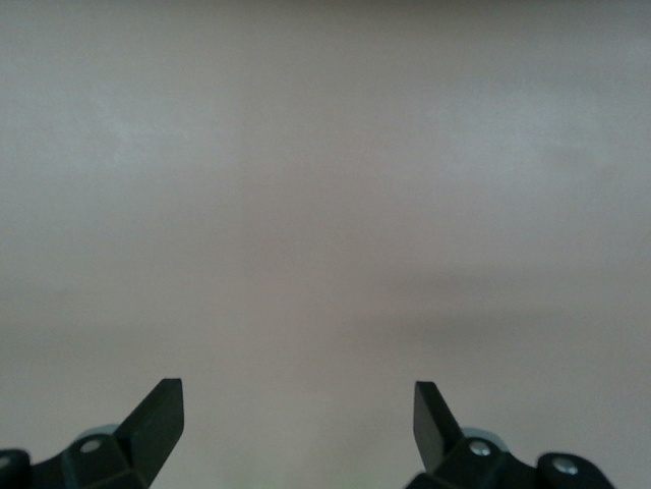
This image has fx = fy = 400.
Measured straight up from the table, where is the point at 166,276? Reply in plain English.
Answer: It's 0mm up.
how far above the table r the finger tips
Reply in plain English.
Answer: The drop is 443mm.
